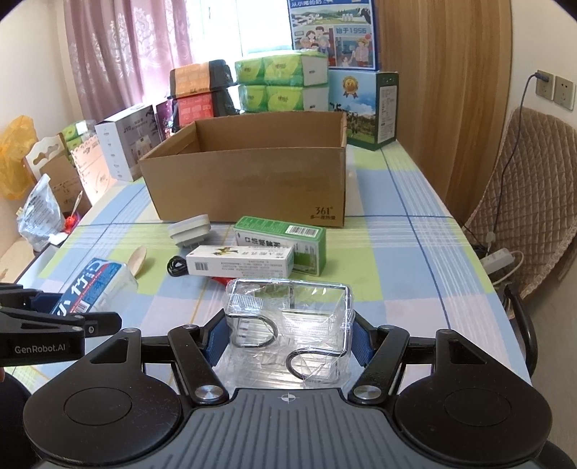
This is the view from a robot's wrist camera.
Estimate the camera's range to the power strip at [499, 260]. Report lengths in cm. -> Maybe 59.9 cm.
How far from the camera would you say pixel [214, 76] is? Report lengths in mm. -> Approximately 572 mm.
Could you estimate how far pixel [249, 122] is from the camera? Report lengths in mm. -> About 519 mm from the camera.
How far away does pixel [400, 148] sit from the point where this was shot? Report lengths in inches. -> I'd estimate 25.2 in.
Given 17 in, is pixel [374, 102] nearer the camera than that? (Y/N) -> N
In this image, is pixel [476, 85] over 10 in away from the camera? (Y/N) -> Y
